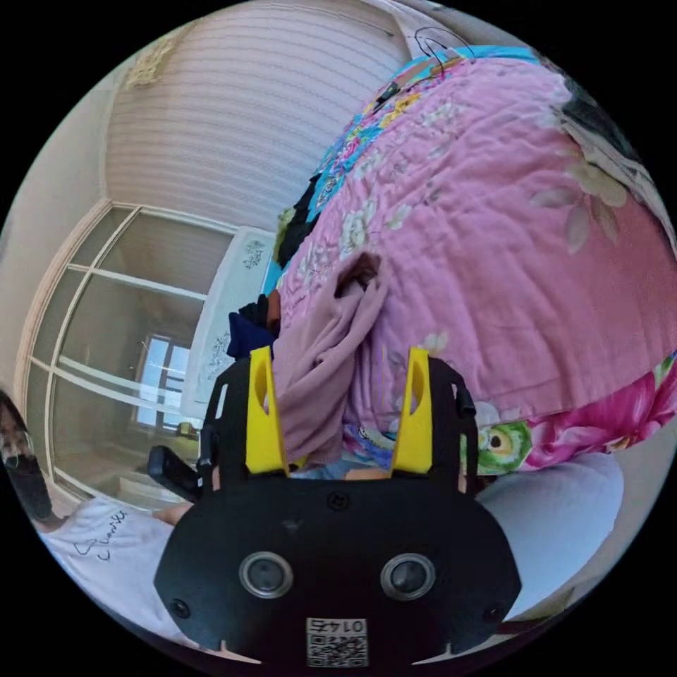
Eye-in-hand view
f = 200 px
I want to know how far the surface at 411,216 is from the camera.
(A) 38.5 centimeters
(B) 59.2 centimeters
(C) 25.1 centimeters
(C) 25.1 centimeters
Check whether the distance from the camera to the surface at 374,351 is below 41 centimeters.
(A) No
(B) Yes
(B) Yes
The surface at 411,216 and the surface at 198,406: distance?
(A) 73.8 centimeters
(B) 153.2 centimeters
(B) 153.2 centimeters
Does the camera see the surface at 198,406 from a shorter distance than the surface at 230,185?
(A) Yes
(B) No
(A) Yes
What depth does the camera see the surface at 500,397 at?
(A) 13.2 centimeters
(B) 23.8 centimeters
(A) 13.2 centimeters
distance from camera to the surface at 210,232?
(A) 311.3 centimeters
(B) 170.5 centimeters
(B) 170.5 centimeters
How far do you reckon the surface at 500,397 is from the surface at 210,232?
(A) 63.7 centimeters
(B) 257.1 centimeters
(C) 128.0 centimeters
(B) 257.1 centimeters
